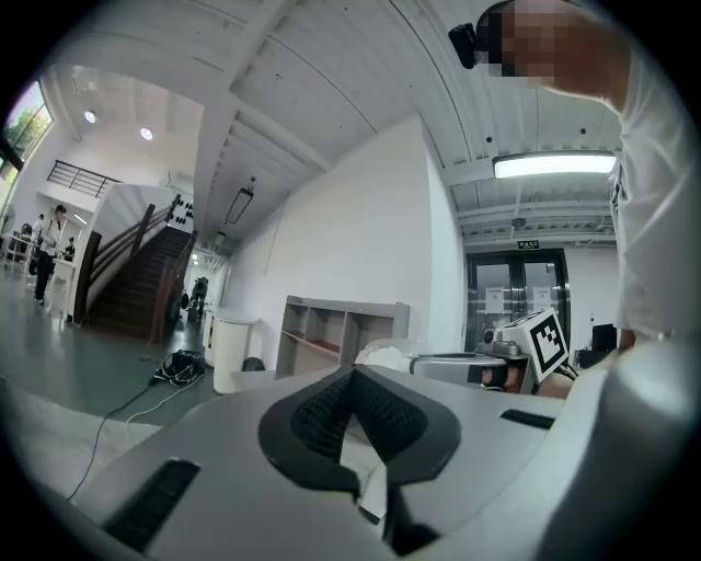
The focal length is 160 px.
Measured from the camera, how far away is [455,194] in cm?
183.8

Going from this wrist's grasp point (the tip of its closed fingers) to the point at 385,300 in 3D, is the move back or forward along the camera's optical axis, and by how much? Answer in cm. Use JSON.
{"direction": "forward", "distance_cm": 70.2}

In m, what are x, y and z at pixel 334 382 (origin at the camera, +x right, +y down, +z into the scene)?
(-0.009, 0.060, 0.089)

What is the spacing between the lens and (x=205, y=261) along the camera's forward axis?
4.753 meters

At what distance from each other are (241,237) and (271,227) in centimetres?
250.7

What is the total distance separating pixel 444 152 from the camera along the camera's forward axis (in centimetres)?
131.5

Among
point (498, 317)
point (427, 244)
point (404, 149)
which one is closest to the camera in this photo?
point (427, 244)

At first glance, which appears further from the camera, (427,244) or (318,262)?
(318,262)

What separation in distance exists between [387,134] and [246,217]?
3.257 meters

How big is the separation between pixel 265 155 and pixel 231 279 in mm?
3475

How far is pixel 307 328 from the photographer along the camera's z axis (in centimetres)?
96.0

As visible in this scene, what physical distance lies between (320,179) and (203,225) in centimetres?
407.0

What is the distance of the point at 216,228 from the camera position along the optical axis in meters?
3.711

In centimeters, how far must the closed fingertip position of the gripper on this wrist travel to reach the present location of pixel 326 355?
96.0

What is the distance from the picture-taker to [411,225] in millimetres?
812

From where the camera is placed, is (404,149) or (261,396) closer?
(261,396)

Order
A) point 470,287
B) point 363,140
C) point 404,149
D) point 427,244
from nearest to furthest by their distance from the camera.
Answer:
point 427,244
point 404,149
point 363,140
point 470,287

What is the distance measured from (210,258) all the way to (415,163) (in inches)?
266.10

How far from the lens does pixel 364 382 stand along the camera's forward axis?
95mm

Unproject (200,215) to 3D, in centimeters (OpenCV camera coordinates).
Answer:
(-346.3, -156.6, 291.7)

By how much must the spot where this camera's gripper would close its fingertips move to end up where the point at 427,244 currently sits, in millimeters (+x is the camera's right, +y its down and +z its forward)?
(358, -232, 620)

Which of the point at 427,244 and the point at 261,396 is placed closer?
the point at 261,396

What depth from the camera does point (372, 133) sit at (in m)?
1.271

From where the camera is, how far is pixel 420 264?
2.406ft

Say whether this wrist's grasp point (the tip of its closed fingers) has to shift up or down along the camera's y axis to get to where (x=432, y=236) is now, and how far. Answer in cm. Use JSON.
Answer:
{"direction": "up", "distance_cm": 27.4}

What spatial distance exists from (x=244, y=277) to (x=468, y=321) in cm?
431.8

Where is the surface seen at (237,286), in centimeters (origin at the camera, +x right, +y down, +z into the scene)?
(-246.7, 8.7, 321.1)
